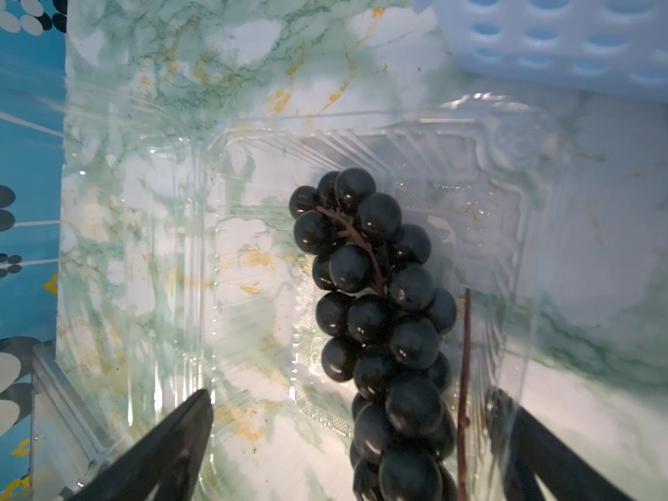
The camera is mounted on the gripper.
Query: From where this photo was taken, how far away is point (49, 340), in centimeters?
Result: 45.0 cm
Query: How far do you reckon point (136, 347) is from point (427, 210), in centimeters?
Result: 29.6 cm
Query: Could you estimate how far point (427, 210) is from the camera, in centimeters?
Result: 13.1 cm
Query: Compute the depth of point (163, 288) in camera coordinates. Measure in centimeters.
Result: 24.4 cm
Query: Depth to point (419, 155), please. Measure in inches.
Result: 5.1 in
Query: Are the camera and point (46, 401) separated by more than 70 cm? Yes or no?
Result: No
